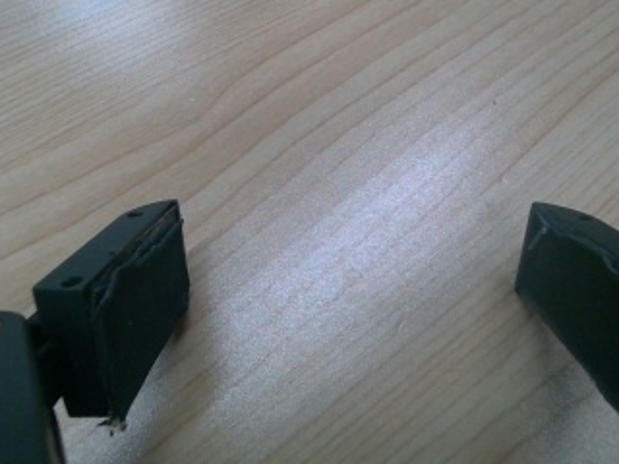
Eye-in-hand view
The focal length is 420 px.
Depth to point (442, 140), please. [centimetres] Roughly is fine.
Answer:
Approx. 12cm
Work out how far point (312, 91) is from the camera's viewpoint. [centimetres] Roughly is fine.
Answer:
Approx. 13cm
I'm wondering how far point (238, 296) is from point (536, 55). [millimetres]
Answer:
Approx. 123mm
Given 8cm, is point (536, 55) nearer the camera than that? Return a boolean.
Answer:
False
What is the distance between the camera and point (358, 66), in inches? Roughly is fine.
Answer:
Approx. 5in
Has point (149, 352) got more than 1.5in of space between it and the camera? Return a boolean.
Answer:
True
